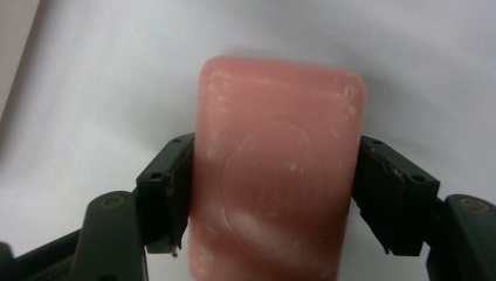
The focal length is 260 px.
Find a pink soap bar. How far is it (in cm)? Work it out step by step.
Pixel: (281, 108)
Endpoints: (194, 167), (352, 179)
Span in pixels = √((352 − 194)² + (179 − 167)²) = 158 px
True span ≈ 4.3 cm
Depth = focal length × true span / span in pixels = 260 × 4.3 / 158 = 7.1 cm
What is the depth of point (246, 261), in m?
0.07
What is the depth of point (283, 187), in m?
0.07
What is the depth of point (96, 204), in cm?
6.2
